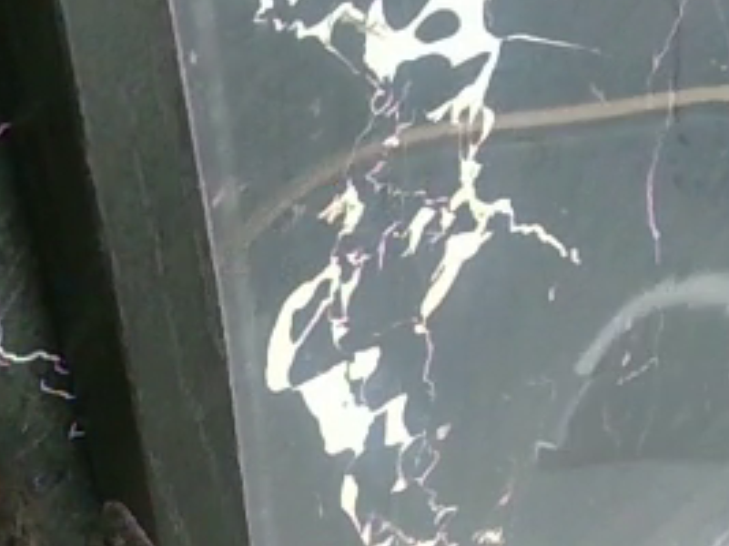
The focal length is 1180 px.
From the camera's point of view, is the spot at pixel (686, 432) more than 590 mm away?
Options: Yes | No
No
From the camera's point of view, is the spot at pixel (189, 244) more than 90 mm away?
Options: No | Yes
Yes
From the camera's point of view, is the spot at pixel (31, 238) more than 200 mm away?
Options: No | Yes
No
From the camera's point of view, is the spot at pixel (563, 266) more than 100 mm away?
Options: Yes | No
Yes
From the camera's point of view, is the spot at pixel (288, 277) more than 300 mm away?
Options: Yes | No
No
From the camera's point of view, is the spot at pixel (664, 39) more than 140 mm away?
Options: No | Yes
Yes
